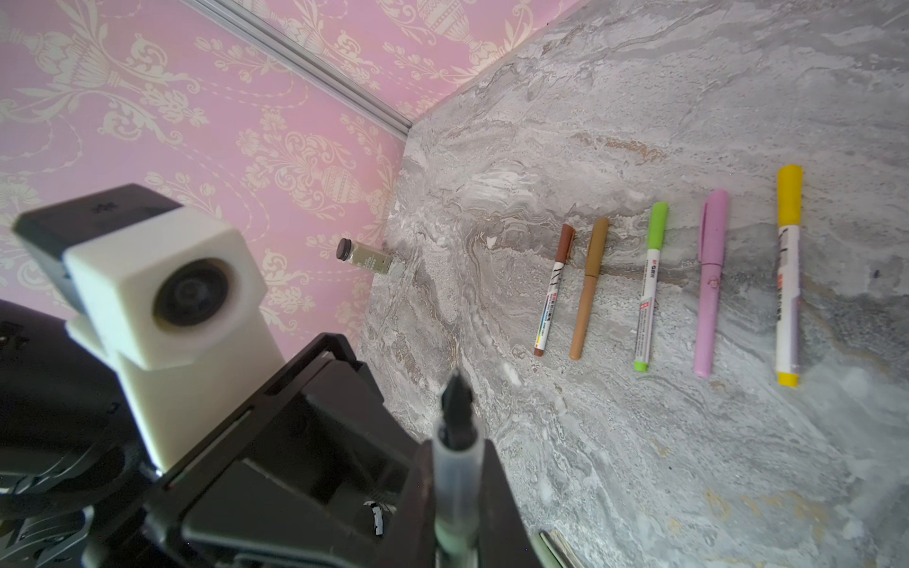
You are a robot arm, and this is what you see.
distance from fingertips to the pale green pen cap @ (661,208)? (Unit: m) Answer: 0.286
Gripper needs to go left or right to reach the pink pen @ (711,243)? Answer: right
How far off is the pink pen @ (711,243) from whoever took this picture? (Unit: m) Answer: 0.248
